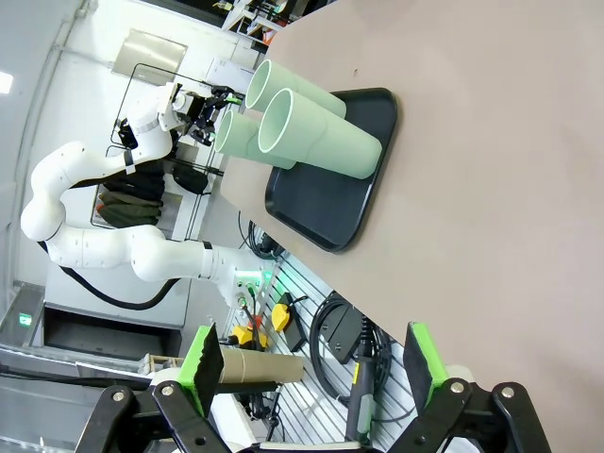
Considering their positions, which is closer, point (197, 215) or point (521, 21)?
point (521, 21)

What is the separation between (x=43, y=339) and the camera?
12.279 feet

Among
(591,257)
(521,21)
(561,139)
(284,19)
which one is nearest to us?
(591,257)

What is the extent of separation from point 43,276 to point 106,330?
123.1 cm

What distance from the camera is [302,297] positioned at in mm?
825

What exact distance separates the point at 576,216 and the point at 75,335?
5560 millimetres

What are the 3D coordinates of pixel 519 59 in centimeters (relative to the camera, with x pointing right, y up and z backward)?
(24.1, 19.7, -29.2)

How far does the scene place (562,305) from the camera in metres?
0.23

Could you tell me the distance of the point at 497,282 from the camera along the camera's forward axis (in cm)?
29.1

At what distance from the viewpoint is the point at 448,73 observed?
0.38m

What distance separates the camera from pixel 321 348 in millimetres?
728

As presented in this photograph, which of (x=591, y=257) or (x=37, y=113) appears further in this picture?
(x=37, y=113)

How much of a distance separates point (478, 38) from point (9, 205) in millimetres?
4560

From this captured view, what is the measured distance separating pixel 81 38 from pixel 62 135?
1.25 meters

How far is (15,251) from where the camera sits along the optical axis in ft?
11.17

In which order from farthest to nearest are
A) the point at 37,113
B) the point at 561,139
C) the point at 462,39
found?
the point at 37,113 → the point at 462,39 → the point at 561,139

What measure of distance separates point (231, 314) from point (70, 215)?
12.428 ft

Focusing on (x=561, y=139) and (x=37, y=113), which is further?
(x=37, y=113)

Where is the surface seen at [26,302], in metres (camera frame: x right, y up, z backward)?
(-3.752, -0.898, -3.496)

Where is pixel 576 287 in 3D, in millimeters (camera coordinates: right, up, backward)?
(230, -43, -222)

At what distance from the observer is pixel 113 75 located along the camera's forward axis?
3393 millimetres

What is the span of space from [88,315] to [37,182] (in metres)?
4.33

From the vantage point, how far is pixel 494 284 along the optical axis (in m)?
0.29
